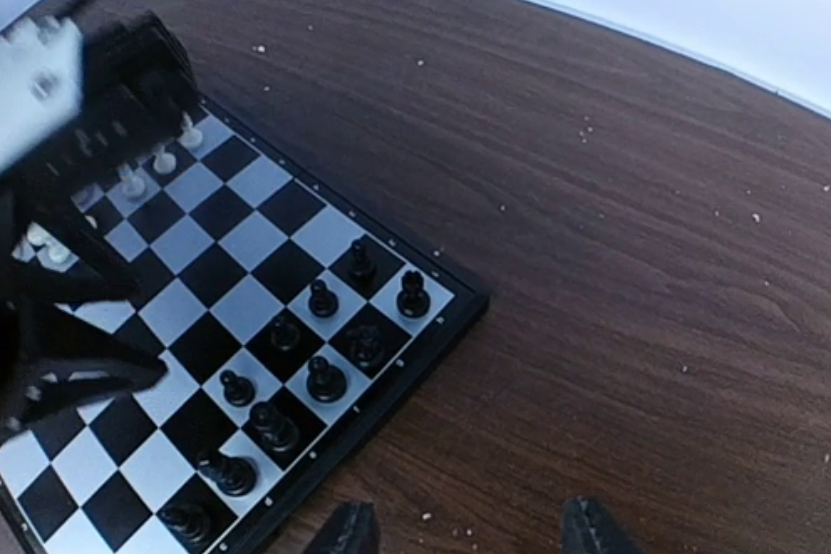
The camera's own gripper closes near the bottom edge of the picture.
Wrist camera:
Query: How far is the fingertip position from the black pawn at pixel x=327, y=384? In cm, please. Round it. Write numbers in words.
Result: Eighteen centimetres.
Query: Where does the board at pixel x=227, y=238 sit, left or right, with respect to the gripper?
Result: Left.
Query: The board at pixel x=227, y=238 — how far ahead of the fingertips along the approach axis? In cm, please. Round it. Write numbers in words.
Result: Twenty-two centimetres.
